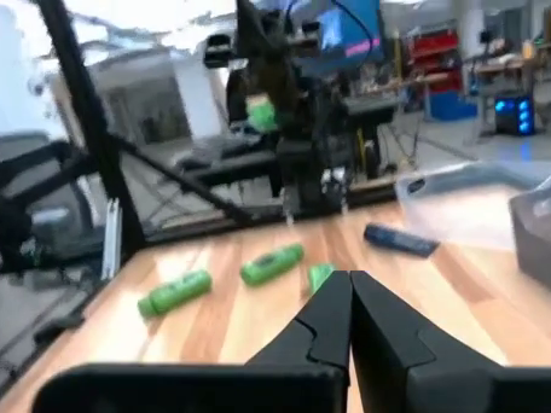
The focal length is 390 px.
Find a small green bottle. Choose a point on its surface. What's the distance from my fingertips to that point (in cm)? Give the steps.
Where the fingertips would meet: pixel (350, 285), depth ≈ 10.9 cm
Small green bottle: pixel (278, 261), depth ≈ 56.2 cm
Forward = object depth - fingertip depth = 56.2 - 10.9 = 45.3 cm
Right of the fingertips ≈ -5.9 cm
Down from the fingertips ≈ 4.3 cm
Distance = √(forward² + right² + down²) = √(45.3² + (-5.9)² + 4.3²) = 45.9 cm
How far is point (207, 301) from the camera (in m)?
0.52
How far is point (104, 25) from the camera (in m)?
3.69
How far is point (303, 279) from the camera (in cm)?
52.8
